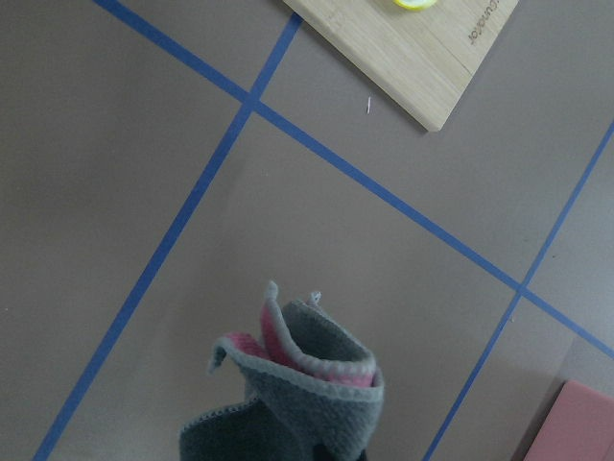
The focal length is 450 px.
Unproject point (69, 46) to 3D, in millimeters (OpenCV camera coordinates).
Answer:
(-167, -131, 312)

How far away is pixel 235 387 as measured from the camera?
0.42 meters

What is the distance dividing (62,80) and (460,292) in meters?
0.43

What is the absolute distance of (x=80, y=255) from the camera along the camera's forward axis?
342mm

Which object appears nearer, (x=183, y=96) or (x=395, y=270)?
(x=183, y=96)

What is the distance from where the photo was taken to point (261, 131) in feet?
1.24

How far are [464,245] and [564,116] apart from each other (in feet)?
0.63

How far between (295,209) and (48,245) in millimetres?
198

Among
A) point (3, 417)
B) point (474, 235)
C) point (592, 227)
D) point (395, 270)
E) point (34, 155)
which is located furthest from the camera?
point (592, 227)

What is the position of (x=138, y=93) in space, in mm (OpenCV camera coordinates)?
(-127, -105, 335)

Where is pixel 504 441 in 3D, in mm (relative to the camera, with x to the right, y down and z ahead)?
(259, 274, 586)

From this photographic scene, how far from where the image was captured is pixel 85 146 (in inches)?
12.92

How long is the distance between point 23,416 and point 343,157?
1.115 ft

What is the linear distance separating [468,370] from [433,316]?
0.319 feet

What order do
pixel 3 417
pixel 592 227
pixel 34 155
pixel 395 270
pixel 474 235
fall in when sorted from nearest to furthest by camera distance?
pixel 34 155 < pixel 3 417 < pixel 395 270 < pixel 474 235 < pixel 592 227

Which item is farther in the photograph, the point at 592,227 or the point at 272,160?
the point at 592,227

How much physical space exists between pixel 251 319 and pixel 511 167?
32.6cm

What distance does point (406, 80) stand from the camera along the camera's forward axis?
0.40 metres

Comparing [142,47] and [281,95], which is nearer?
[142,47]

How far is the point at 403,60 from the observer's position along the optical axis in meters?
0.40

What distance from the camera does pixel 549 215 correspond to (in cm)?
53.1

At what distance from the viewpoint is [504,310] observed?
1.754ft

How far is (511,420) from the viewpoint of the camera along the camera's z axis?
0.58 metres
